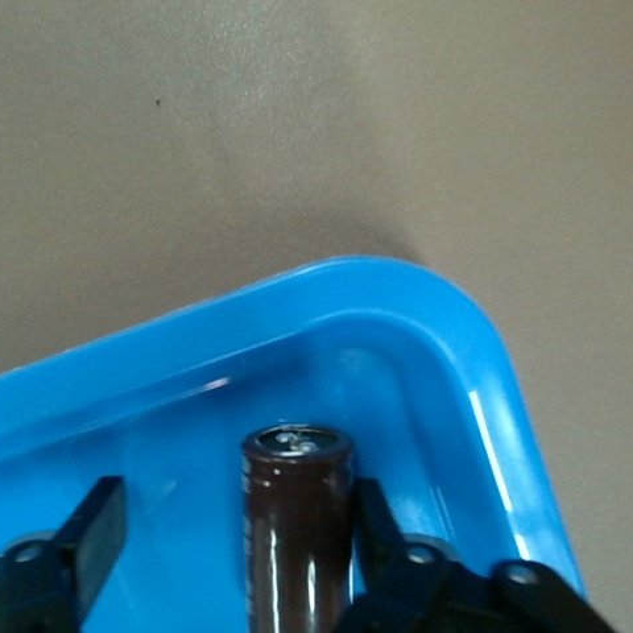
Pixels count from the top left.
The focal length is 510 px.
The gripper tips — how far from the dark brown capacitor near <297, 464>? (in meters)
It's 0.054 meters.
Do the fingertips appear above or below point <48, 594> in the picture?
In the picture, the fingertips are above point <48, 594>.
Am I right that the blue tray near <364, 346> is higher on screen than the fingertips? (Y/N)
Y.
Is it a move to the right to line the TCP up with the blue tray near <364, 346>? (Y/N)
Y.
